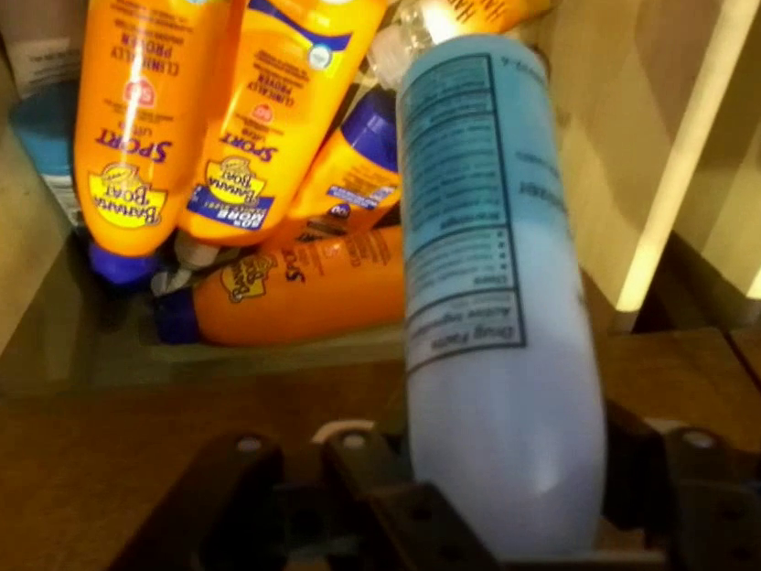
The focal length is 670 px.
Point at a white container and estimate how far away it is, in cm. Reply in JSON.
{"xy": [502, 371], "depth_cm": 12.3}
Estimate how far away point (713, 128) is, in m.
0.299
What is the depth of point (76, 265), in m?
0.390
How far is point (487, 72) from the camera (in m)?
0.154
